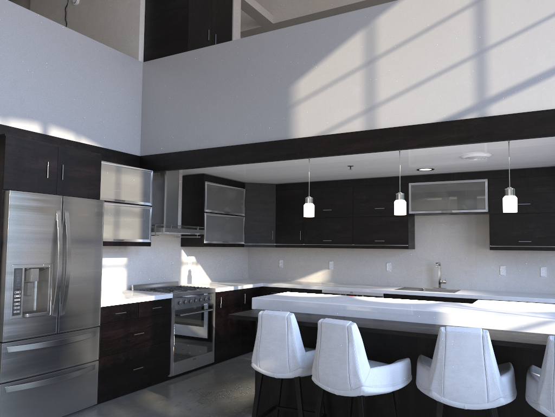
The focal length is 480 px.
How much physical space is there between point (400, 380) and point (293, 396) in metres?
1.10

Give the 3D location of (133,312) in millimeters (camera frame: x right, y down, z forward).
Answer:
(-1350, 904, 4509)

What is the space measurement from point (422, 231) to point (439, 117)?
2.56 metres

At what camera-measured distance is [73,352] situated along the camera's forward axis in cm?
390

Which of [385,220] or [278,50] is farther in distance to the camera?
[385,220]

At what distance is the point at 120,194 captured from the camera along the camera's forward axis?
15.8ft

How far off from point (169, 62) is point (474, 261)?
14.1 feet

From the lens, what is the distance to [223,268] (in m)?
6.89

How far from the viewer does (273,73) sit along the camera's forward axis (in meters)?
4.69

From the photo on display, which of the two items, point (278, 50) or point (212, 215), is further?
point (212, 215)

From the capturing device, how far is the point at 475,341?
8.64 feet

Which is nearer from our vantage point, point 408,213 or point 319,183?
point 408,213

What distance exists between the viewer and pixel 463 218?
234 inches

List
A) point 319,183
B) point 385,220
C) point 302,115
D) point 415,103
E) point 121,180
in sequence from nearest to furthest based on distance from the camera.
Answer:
point 415,103, point 302,115, point 121,180, point 385,220, point 319,183

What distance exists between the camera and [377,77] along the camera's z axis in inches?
164

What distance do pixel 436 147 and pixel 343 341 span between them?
2.25m

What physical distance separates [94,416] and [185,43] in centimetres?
385

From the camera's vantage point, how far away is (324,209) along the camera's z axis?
21.3 feet

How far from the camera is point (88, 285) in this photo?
404 cm

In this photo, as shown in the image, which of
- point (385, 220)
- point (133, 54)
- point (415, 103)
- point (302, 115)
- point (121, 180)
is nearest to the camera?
point (415, 103)

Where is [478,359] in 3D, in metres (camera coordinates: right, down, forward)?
(1.10, 0.78, 2.62)

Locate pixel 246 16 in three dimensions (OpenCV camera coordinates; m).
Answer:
(-0.46, -3.00, 7.22)

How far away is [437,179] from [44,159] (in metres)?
4.27
